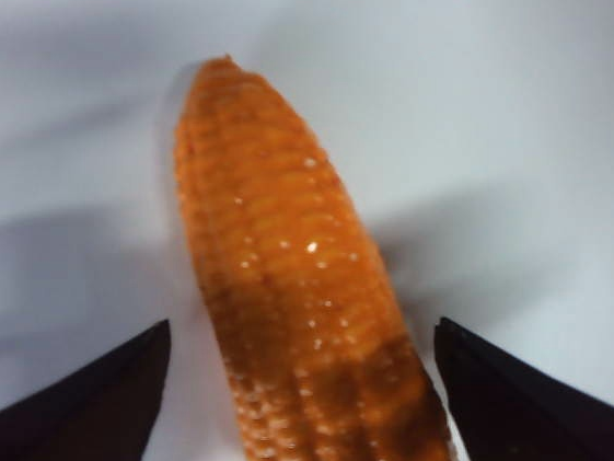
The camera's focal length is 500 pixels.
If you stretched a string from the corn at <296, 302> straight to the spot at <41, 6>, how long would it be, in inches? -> 4.7 inches
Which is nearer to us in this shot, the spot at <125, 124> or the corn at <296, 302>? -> the corn at <296, 302>
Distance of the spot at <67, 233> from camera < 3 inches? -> nope
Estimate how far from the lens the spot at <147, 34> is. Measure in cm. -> 15.3 centimetres
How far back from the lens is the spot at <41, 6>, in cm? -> 14.9 centimetres
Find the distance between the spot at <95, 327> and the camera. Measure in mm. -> 146 millimetres
